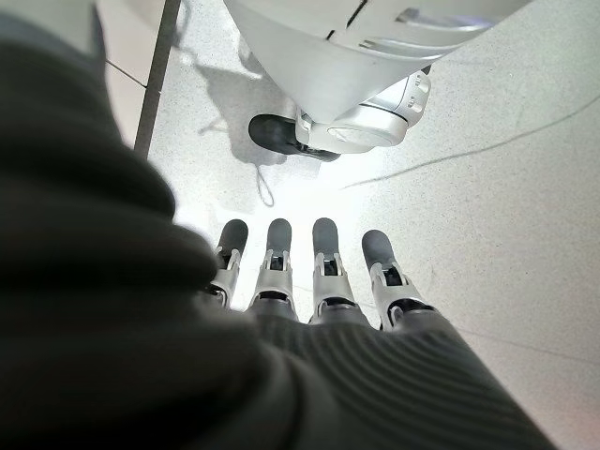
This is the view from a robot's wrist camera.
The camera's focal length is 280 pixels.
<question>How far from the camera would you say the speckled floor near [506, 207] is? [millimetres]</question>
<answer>556 mm.</answer>
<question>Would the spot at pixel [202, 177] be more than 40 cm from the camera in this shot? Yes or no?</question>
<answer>Yes.</answer>
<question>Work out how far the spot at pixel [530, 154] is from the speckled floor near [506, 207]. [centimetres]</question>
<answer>11.4 cm.</answer>
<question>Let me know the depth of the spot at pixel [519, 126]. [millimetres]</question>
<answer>541 mm.</answer>
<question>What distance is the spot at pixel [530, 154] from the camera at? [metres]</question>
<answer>0.546 m.</answer>
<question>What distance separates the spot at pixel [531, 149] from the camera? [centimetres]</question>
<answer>54.5 cm.</answer>
